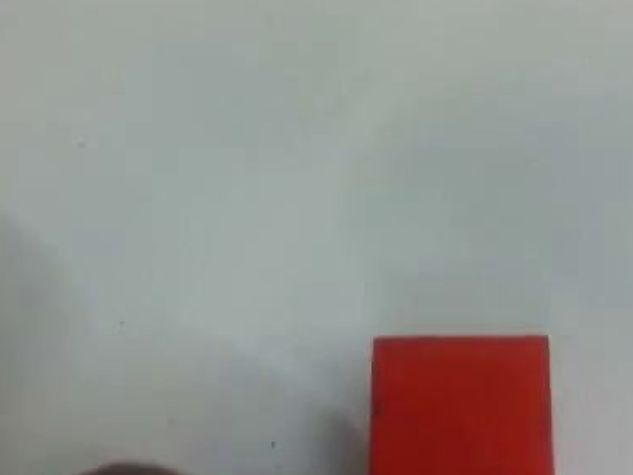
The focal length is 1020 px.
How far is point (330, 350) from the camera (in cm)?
33.6
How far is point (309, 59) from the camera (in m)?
0.379
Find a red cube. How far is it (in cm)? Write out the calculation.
Pixel: (460, 432)
Edges: (368, 435), (552, 435)
Size in pixels = 552 - 368 = 184 px
Physical size ≈ 4.8 cm
Distance = focal length * physical size / size in pixels = 1020 * 4.8 / 184 = 26.6 cm
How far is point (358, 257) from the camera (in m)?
0.347
